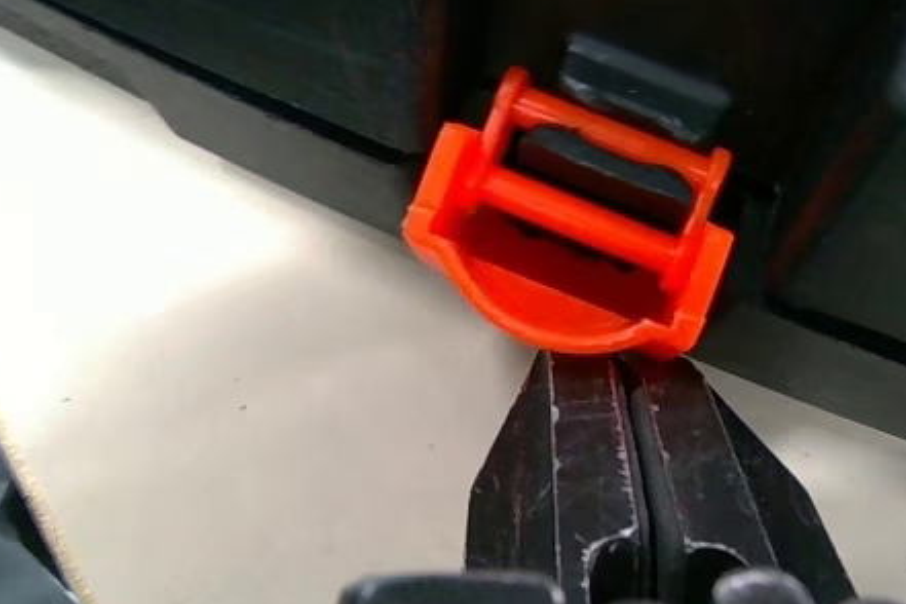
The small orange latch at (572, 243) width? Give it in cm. 2.7 centimeters
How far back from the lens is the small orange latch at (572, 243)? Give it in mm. 78 millimeters
